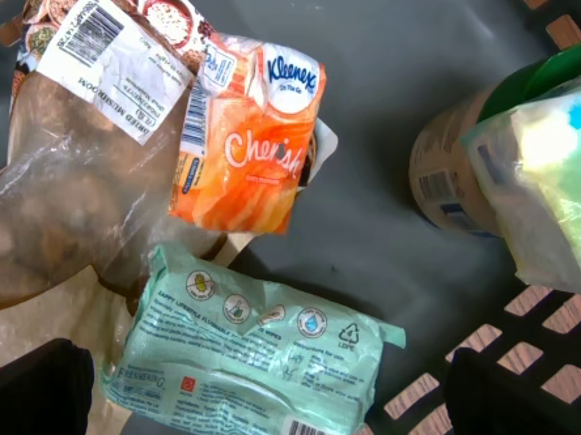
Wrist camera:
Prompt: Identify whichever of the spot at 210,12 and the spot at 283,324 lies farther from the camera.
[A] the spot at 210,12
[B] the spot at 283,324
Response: A

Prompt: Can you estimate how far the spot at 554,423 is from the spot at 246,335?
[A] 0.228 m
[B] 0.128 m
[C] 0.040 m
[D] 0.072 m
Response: B

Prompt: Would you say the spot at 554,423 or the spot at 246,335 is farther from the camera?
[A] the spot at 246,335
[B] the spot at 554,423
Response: A

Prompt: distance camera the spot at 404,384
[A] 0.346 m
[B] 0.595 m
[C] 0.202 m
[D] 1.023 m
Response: C

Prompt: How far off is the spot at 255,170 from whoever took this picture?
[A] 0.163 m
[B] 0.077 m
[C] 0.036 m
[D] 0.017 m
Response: A

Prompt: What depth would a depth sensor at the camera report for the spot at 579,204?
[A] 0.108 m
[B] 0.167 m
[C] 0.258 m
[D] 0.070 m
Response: A

